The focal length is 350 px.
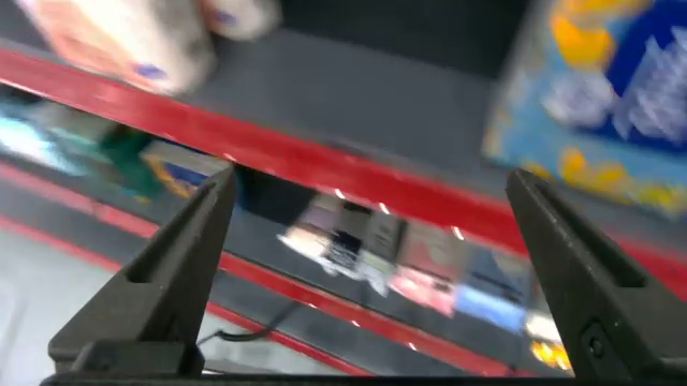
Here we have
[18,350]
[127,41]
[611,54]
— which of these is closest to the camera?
[611,54]

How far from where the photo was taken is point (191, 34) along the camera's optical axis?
31.4cm

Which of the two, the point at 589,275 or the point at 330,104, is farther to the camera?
the point at 330,104

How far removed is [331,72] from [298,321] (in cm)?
77.7

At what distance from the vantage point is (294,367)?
968mm

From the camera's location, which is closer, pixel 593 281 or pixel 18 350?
pixel 593 281

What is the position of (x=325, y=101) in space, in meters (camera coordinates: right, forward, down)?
(-0.016, 0.320, -0.083)

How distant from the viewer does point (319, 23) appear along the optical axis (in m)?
0.39

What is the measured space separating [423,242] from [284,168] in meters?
0.45

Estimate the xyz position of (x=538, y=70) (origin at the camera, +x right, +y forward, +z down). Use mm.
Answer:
(124, 221, -77)

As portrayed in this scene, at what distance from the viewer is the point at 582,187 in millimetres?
276

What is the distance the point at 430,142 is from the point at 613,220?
0.15m

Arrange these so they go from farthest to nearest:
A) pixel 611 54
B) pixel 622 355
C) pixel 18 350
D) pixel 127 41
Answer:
1. pixel 18 350
2. pixel 127 41
3. pixel 611 54
4. pixel 622 355

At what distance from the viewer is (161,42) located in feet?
0.95

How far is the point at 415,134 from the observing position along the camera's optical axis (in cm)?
29.8

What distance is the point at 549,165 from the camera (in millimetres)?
276

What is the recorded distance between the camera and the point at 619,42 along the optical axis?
0.645ft

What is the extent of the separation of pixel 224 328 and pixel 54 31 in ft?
2.87

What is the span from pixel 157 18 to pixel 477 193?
0.949 ft

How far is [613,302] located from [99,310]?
0.337 ft

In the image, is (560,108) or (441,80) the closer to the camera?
(560,108)

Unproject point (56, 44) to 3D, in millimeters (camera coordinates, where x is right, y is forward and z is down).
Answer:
(-281, 340, -145)

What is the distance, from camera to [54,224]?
42.73 inches
